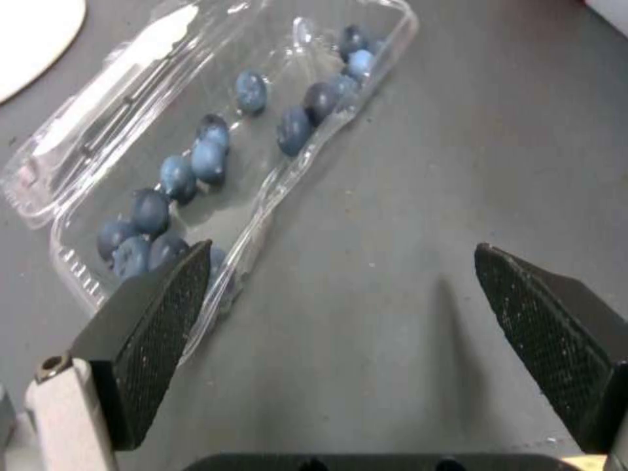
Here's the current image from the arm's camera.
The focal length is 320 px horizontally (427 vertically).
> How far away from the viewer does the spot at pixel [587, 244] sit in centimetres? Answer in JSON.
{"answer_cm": 13.6}
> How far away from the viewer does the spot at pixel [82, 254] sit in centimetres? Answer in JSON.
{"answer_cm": 17.9}
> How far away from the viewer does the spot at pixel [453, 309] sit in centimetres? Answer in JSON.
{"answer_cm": 13.4}
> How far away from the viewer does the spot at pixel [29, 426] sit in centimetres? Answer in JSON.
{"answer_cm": 6.6}
